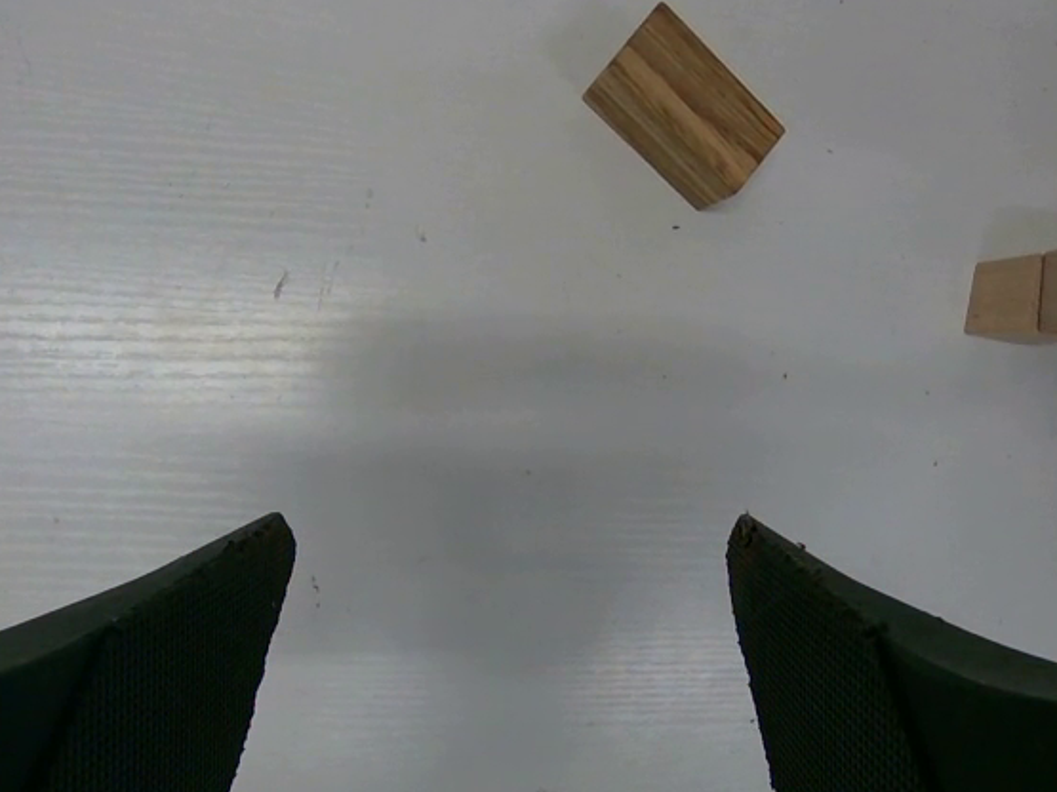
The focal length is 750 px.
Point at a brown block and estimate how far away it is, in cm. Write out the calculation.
Pixel: (669, 94)
Opposite edges: (622, 50), (749, 176)
Size in pixels = √((749 - 622)² + (176 - 50)²) = 179 px
Physical size ≈ 5.8 cm
Distance from the camera = focal length · physical size / size in pixels = 750 · 5.8 / 179 = 24.3 cm
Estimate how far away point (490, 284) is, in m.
0.262
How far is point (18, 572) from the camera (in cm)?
23.6
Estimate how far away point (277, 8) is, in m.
0.238
